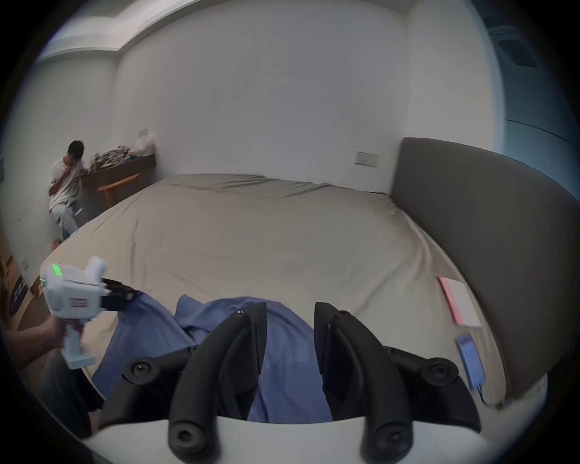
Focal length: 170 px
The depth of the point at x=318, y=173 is 126.5 cm.
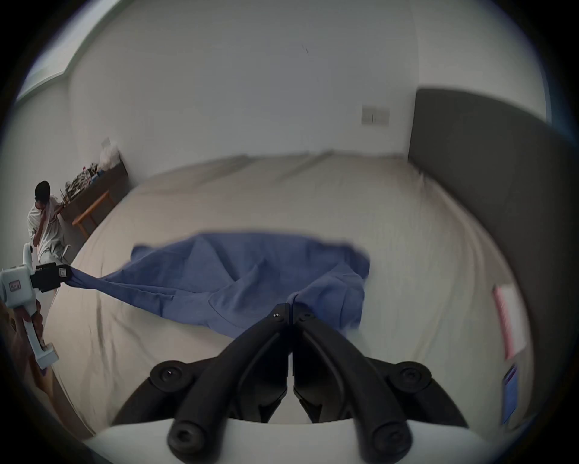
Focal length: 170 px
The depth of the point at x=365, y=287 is 30.9 cm.
